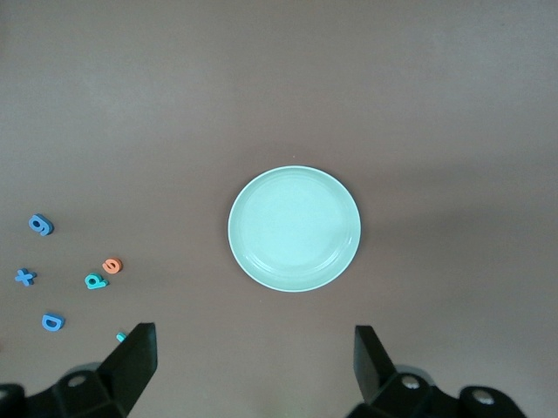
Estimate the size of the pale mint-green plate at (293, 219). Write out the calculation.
Real size ≈ 19.7 cm
Edge pixels: (228, 229), (360, 229)
Size in pixels = 360 - 228 = 132 px
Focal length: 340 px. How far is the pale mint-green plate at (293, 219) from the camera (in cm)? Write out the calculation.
Depth = focal length · real size / size in pixels = 340 · 19.7 / 132 = 50.7 cm
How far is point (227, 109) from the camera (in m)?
0.48
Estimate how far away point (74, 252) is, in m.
0.54
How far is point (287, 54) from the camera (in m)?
0.46
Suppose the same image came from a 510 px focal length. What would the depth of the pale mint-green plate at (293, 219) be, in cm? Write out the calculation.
Depth = focal length · real size / size in pixels = 510 · 19.7 / 132 = 76.1 cm
